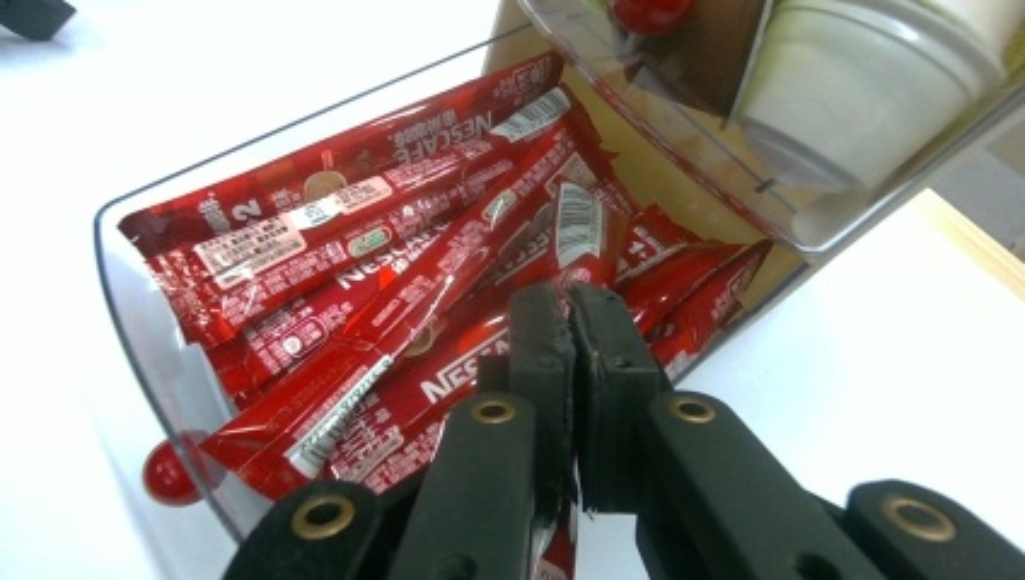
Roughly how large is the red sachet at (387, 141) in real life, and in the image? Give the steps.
True span ~ 14.5 cm
Edge pixels: (130, 241), (559, 76)
Apparent span = sqrt((559 - 130)**2 + (241 - 76)**2) = 460 px
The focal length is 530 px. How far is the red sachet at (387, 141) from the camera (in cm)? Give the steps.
Distance = focal length * true span / apparent span = 530 * 14.5 / 460 = 16.7 cm
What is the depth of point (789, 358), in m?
0.246
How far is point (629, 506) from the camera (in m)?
0.078
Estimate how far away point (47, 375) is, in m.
0.160
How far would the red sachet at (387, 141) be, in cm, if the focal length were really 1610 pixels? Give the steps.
Distance = focal length * true span / apparent span = 1610 * 14.5 / 460 = 50.8 cm
